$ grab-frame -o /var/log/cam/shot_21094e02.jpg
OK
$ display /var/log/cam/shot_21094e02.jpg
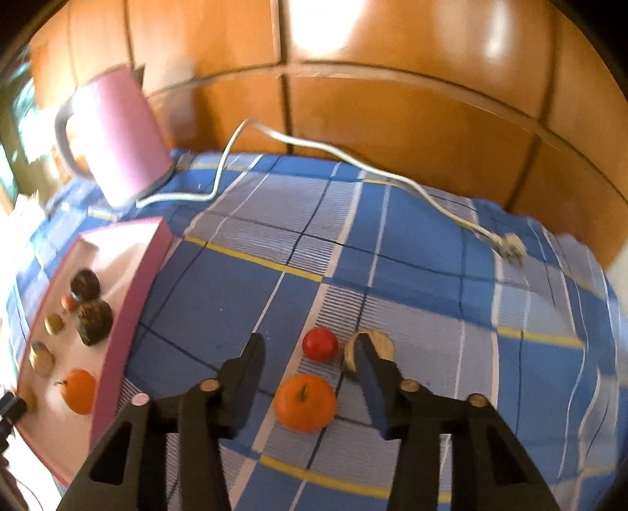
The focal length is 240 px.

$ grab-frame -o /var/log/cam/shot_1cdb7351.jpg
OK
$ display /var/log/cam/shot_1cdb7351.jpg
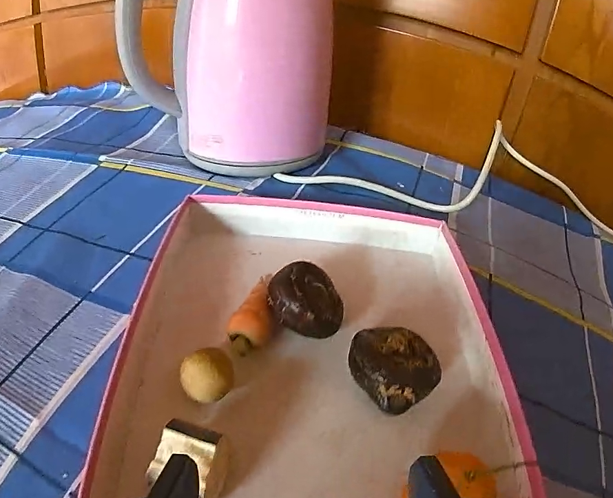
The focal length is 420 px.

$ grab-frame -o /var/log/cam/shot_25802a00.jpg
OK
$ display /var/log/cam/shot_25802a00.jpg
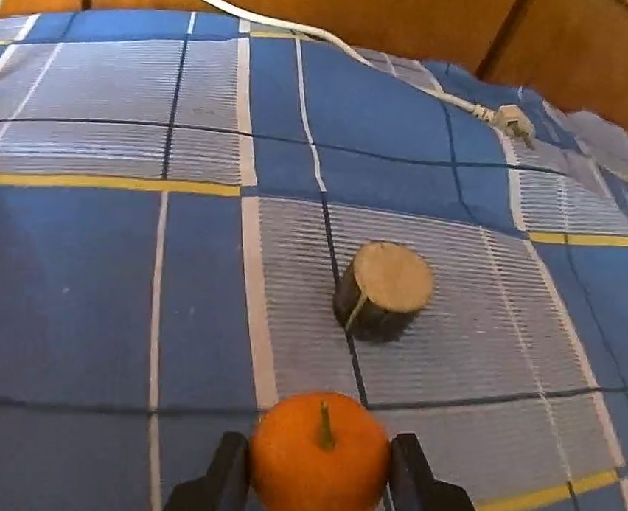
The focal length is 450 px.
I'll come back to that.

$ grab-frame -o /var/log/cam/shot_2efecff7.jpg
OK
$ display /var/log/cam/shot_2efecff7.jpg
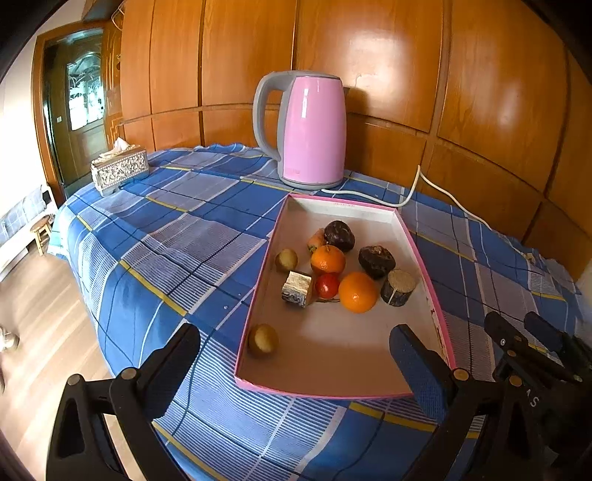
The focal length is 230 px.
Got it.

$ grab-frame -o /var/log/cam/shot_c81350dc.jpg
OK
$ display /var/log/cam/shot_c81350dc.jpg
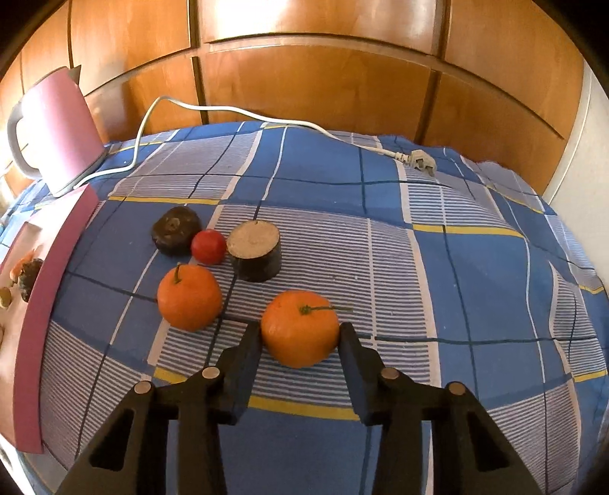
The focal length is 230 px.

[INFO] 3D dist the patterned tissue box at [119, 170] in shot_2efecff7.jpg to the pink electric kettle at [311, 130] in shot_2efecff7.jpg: 49.7 centimetres
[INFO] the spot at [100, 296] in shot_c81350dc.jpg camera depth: 13.4 centimetres
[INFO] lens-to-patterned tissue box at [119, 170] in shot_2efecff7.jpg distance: 43.5 centimetres
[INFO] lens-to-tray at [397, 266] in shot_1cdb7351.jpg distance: 28.6 centimetres
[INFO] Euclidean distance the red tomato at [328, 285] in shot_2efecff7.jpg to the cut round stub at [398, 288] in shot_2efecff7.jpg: 7.4 centimetres
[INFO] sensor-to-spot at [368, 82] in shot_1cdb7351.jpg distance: 48.0 centimetres
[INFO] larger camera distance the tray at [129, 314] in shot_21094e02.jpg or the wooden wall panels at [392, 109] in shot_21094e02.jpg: the wooden wall panels
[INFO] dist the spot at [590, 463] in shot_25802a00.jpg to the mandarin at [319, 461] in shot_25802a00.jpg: 15.0 centimetres
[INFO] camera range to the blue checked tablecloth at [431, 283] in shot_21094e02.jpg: 20.5 centimetres
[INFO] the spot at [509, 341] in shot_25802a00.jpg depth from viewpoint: 20.0 centimetres
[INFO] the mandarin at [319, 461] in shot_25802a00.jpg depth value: 10.0 centimetres
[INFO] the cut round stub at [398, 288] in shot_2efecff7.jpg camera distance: 21.6 centimetres
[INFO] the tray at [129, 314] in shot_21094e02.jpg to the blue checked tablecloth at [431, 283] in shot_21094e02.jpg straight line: 27.3 centimetres
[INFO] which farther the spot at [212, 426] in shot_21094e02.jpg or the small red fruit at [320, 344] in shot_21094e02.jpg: the small red fruit at [320, 344] in shot_21094e02.jpg
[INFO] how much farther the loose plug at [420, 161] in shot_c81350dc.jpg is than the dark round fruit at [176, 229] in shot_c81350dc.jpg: 7.9 centimetres
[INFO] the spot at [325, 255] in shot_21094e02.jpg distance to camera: 22.7 centimetres
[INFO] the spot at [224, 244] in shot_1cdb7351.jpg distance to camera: 28.4 centimetres
